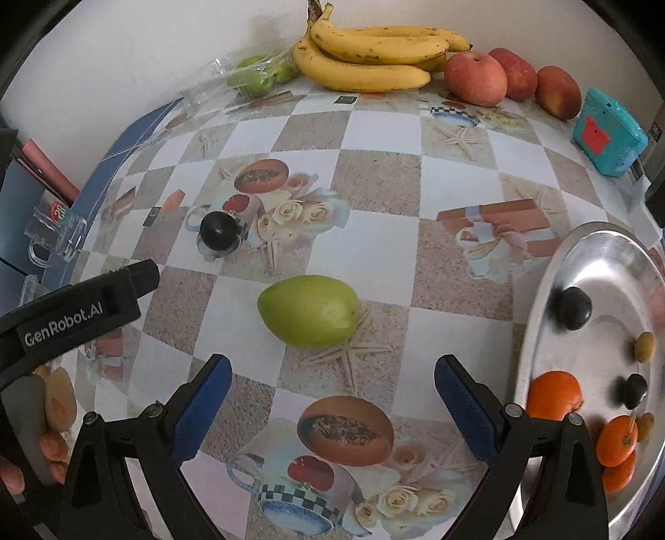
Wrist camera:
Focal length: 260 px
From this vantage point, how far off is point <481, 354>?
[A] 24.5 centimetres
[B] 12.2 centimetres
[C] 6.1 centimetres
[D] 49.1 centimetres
[B]
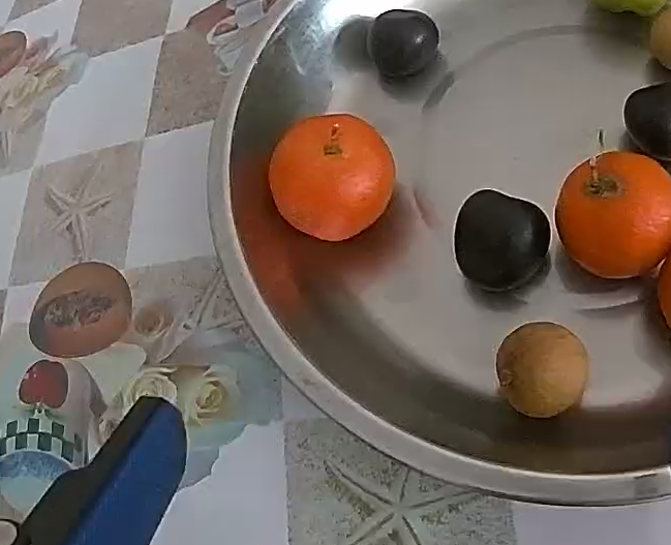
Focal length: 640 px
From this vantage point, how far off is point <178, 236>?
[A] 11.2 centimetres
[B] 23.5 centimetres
[B]
